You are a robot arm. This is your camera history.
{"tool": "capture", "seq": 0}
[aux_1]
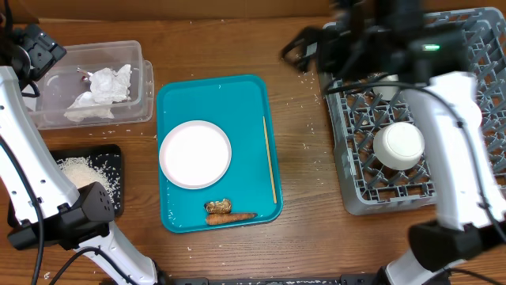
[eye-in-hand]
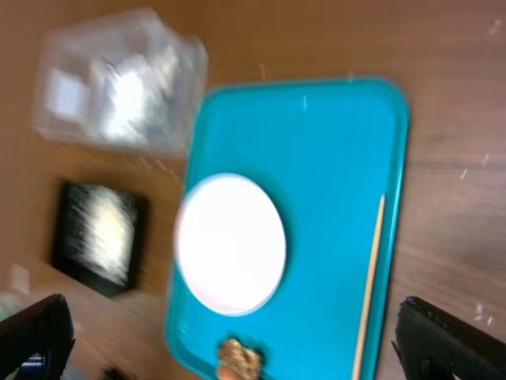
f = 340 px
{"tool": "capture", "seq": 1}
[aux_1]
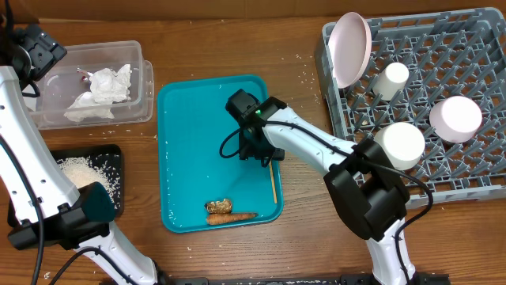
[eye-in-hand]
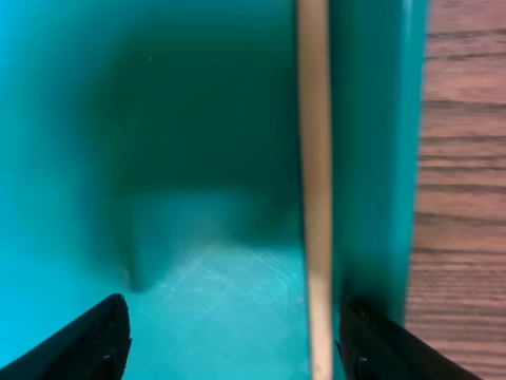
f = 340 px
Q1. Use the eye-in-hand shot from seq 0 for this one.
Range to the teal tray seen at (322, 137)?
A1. Its depth is about 422 mm.

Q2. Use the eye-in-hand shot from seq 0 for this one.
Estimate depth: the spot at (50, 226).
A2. It's about 760 mm away.

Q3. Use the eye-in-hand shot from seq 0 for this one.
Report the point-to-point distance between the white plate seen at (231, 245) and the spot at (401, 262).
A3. Around 213 mm.

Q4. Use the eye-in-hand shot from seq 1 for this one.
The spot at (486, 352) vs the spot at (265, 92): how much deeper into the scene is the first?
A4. The spot at (486, 352) is farther by 28 mm.

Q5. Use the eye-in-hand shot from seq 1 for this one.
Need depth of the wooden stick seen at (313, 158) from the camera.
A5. Looks like 91 mm.

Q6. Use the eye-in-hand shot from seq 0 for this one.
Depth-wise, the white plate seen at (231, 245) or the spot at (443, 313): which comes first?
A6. The spot at (443, 313) is nearer the lens.

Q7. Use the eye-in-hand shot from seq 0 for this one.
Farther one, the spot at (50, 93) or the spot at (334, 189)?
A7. My answer is the spot at (50, 93).

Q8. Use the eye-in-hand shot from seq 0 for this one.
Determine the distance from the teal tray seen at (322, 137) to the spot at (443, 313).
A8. Roughly 354 mm.

